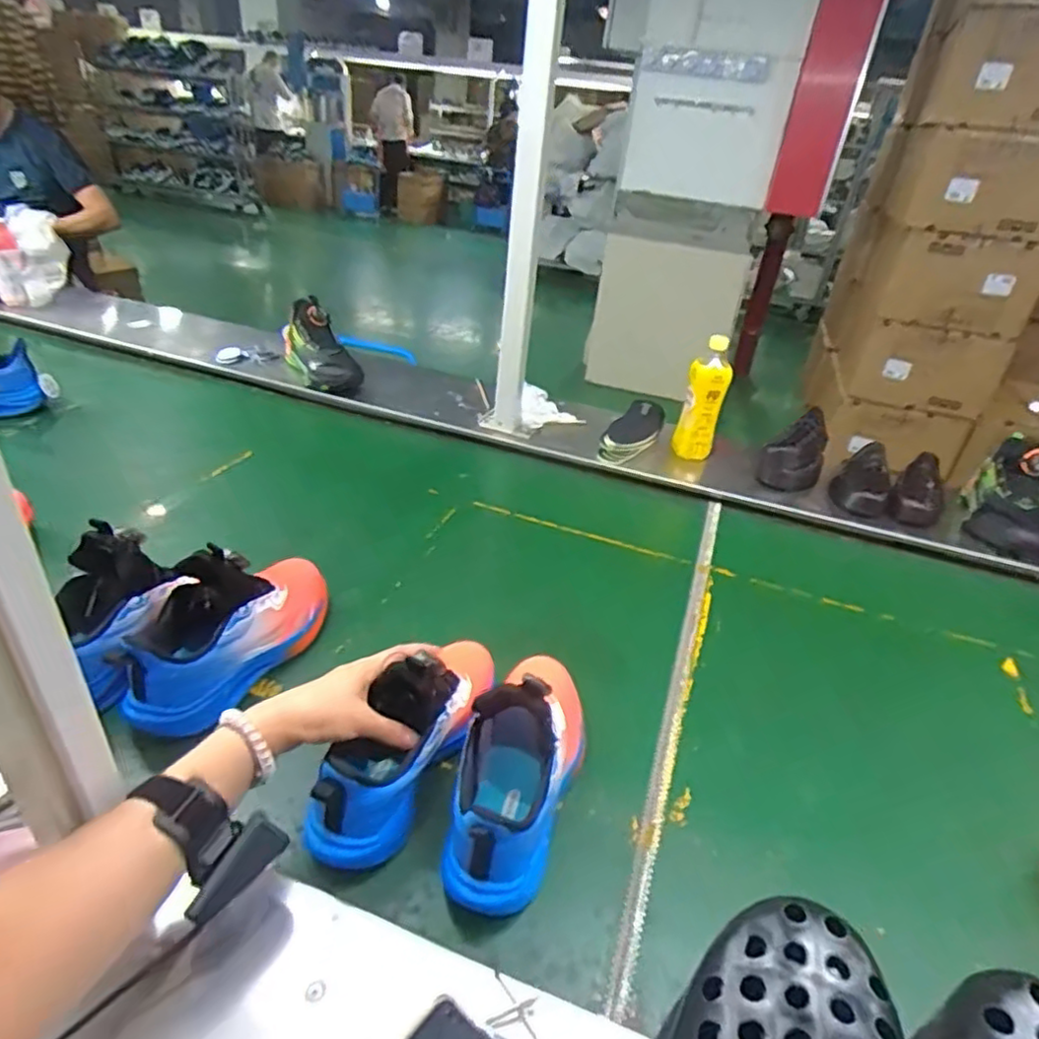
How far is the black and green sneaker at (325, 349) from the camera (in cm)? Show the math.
Edge pixels: (294, 301), (354, 396)
True span across the line of sight ≈ 21.4 cm
Span in pixels = √((354 - 294)² + (396 - 301)²) = 112 px
Focal length ≈ 650 px
Depth = focal length · true span / span in pixels = 650 · 21.4 / 112 = 124.2 cm
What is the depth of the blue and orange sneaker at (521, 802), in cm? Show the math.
Edge pixels: (549, 655), (481, 916)
True span across the line of sight ≈ 22.6 cm
Span in pixels = √((549 - 481)² + (916 - 655)²) = 270 px
Depth = focal length · true span / span in pixels = 650 · 22.6 / 270 = 54.4 cm
